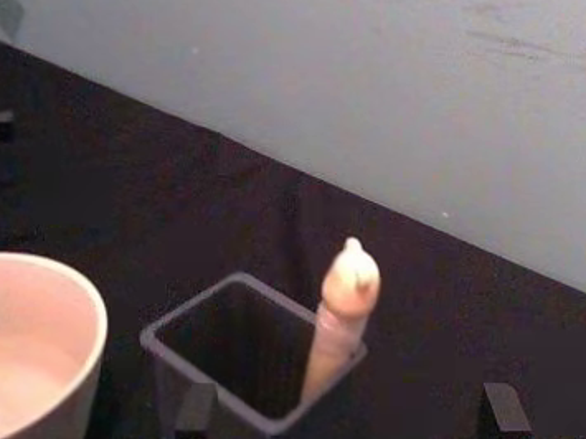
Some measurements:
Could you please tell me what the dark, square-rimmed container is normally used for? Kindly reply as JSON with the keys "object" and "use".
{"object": "dark square-rimmed container", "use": "holding or storing small items"}
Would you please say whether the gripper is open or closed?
It is open.
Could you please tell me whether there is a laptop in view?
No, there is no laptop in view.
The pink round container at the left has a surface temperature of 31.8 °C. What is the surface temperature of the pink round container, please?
31.8 °C
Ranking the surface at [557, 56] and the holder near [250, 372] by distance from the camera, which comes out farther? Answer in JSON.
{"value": "surface at [557, 56]"}
